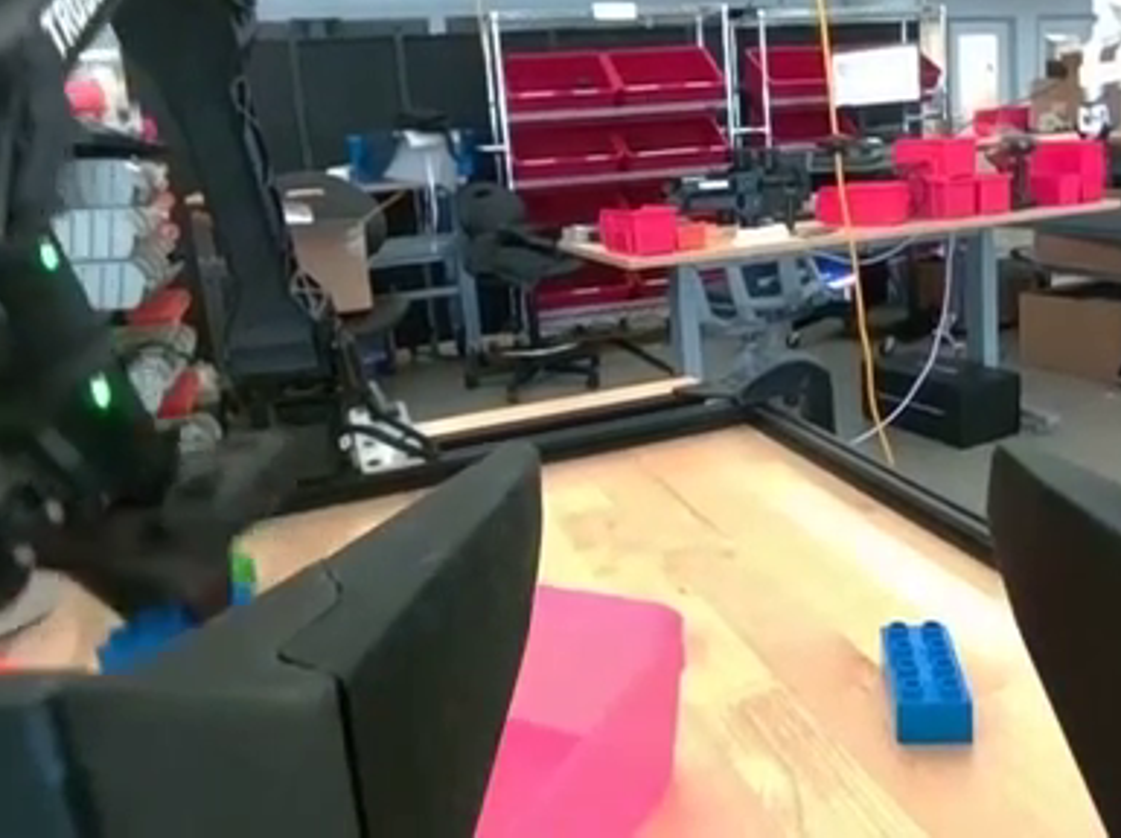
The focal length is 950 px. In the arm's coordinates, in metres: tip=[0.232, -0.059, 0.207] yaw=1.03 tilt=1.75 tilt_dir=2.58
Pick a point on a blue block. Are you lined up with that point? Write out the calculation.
Blue block: pixel (933, 705)
Going straight down, the gripper lands: below the picture
Error right in the picture: about 0.082 m
Error up in the picture: about 0.254 m
Picture right, in the arm's axes = (cos(yaw), sin(yaw)) = (cos(1.03), sin(1.03)) = (0.515, 0.857)
Picture up, in the arm's axes = (-sin(yaw), cos(yaw)) = (-0.857, 0.515)
Move = error right * picture right + error up * picture up = 0.082 * (0.515, 0.857) + 0.254 * (-0.857, 0.515) = (-0.175, 0.201) m
New position = tip + move = (0.232, -0.059) + (-0.175, 0.201) = (0.057, 0.142) m
Length of the move = sqrt((-0.175)^2 + 0.201^2) = 0.267 m
Lined up (within 0.02 m)? 0.267 >= 0.02, so no
